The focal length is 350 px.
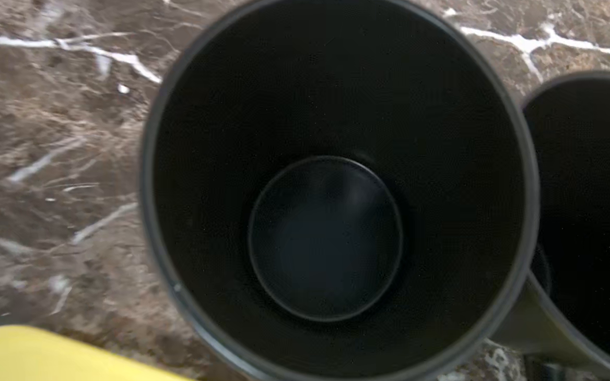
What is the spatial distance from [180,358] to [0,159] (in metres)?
0.152

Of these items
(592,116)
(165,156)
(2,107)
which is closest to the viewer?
(165,156)

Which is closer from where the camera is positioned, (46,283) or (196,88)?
(196,88)

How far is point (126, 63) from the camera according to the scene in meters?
0.240

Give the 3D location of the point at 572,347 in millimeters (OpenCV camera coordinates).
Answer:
(68, 37, 83)

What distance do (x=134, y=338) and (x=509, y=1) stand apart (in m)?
0.322

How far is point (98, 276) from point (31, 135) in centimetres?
9.5

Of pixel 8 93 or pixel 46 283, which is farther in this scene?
pixel 8 93

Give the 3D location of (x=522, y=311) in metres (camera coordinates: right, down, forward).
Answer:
(0.062, 0.032, 0.094)

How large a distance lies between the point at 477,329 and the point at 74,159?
229 mm

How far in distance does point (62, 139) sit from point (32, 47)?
0.073 meters

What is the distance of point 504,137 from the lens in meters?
0.074

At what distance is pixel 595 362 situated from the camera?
80mm

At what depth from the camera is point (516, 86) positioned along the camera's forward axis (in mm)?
224

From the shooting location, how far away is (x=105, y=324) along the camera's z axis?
0.184 meters

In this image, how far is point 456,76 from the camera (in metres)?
0.082

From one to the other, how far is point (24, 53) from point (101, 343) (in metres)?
0.184

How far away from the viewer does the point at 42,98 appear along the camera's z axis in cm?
23.2

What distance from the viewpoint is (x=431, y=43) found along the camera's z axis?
81 millimetres

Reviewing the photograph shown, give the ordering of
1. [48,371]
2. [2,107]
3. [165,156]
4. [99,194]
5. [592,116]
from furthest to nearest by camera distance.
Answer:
1. [2,107]
2. [99,194]
3. [48,371]
4. [592,116]
5. [165,156]

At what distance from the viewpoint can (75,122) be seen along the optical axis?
225 mm

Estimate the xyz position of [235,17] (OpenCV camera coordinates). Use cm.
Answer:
(-1.4, -3.5, 7.6)

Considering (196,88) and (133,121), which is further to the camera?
(133,121)
